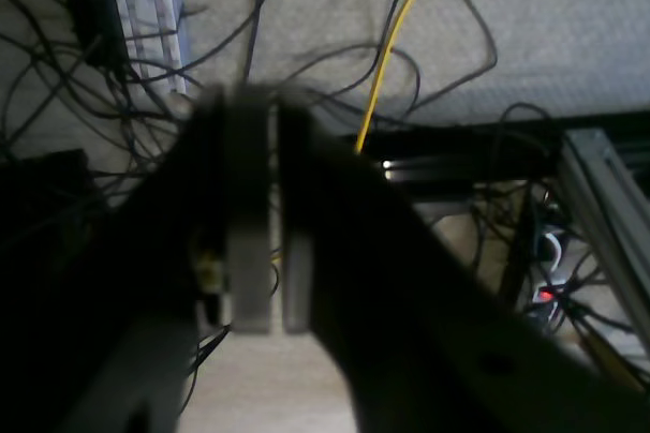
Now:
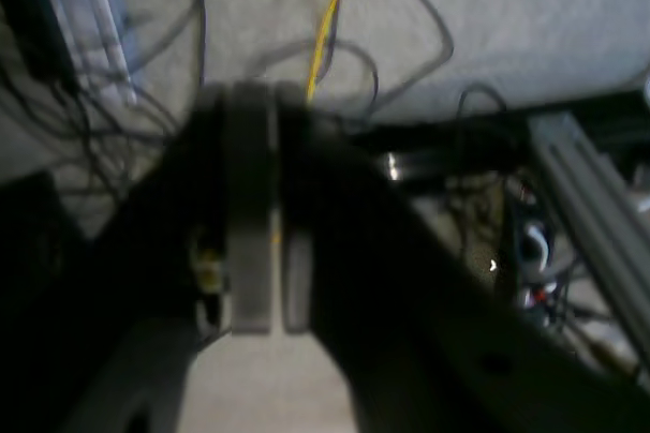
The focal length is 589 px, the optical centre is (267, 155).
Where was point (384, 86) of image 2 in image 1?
[425, 90]
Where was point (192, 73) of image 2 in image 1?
[239, 64]
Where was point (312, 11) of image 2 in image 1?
[365, 15]
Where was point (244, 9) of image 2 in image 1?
[299, 9]
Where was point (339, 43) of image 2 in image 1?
[388, 48]
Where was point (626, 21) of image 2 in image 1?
out of view
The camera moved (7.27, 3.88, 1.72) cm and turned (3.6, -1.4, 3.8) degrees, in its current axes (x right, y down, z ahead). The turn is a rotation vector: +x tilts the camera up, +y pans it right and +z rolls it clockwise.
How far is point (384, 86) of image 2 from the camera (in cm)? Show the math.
In image 1: (425, 90)
Lens distortion: small
Without the rotation = (425, 90) rotated by (-3.6, 1.4, -3.8) degrees = (436, 116)
Shift in x = 436 - 384 = 52 px
Pixels from centre = 436 - 267 = 169 px
Depth = (focal length × move right - pixels from centre × move ahead) / shift = (589 × 7.27 - 169 × 1.72) / 52 = (4282.03 - 290.68) / 52 = 3991.35 / 52 = 76.8 cm
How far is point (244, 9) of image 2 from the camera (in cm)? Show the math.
In image 1: (299, 9)
Lens distortion: small
Without the rotation = (299, 9) rotated by (-3.6, 1.4, -3.8) degrees = (305, 45)
Shift in x = 305 - 244 = 61 px
Pixels from centre = 305 - 267 = 38 px
Depth = (focal length × move right - pixels from centre × move ahead) / shift = (589 × 7.27 - 38 × 1.72) / 61 = (4282.03 - 65.36) / 61 = 4216.67 / 61 = 69.1 cm
